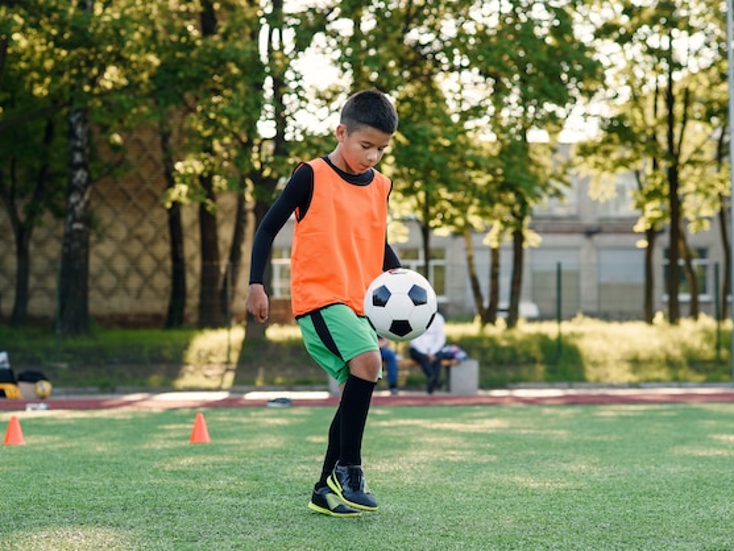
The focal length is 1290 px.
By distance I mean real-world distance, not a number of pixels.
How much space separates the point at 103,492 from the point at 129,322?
20292 millimetres

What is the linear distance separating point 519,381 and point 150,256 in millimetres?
15695

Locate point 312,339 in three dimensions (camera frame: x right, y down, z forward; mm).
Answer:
(-257, 304, 6124)

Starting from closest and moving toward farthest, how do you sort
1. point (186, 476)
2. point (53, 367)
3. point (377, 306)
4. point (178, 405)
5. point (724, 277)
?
point (377, 306)
point (186, 476)
point (178, 405)
point (53, 367)
point (724, 277)

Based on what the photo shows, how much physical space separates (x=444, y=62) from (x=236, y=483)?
64.3ft

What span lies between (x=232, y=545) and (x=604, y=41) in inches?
1044

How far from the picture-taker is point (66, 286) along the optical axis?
24.9 m

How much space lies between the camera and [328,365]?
618cm

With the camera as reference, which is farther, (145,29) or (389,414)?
(145,29)

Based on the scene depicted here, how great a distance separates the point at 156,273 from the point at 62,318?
10.7 metres

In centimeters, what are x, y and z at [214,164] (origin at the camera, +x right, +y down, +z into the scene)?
(-304, -221, 2555)

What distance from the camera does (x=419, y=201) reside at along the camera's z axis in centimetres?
2855

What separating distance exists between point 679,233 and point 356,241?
27.6 meters

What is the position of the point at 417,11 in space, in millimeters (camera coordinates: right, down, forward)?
(1011, -5337, 26005)

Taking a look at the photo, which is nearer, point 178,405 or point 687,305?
point 178,405

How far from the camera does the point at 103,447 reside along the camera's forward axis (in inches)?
407

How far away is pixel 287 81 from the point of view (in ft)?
79.4

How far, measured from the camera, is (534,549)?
16.6ft

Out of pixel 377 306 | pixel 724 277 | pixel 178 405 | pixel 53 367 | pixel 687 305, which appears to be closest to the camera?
pixel 377 306

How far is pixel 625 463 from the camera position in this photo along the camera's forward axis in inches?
344

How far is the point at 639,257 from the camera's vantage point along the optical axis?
191 feet

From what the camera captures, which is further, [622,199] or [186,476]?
[622,199]

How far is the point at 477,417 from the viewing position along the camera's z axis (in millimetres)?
14475
